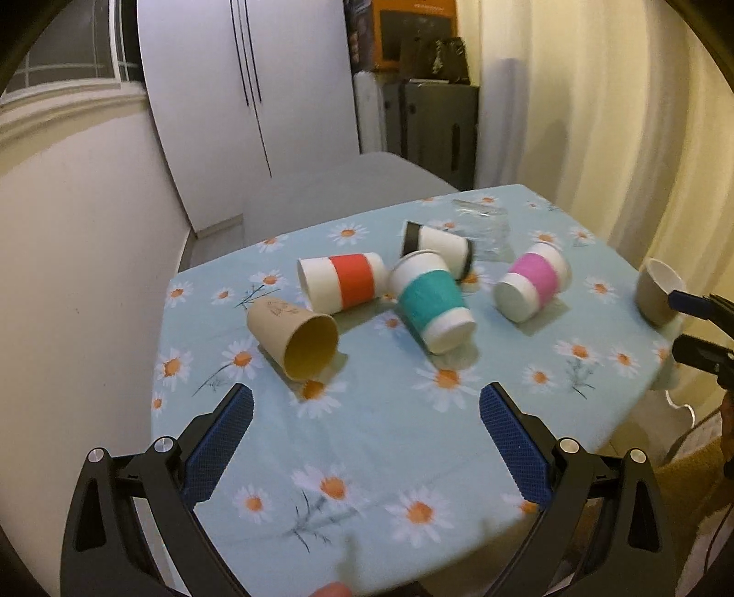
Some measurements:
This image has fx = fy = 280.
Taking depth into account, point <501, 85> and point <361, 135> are 0.81 meters apart.
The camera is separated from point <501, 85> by 0.76 meters.
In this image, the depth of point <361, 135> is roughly 1.35 meters.
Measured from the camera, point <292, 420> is 0.25 meters away.
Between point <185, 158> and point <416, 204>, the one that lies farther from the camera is point <185, 158>.
